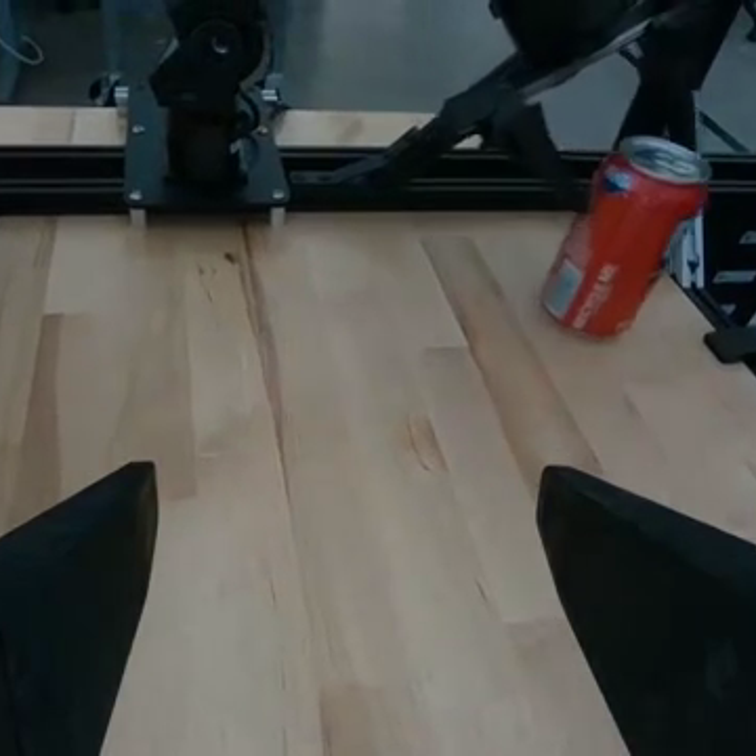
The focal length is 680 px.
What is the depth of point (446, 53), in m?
3.10
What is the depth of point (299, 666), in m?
0.30
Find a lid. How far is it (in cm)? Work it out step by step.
Location: (662, 158)
Opposite edges: (622, 143), (708, 177)
Size in pixels = √((708 − 622)² + (177 − 143)²) = 92 px
Real size ≈ 5.2 cm
Depth = focal length × real size ÷ size in pixels = 680 × 5.2 ÷ 92 = 38.4 cm
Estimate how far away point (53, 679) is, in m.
0.07
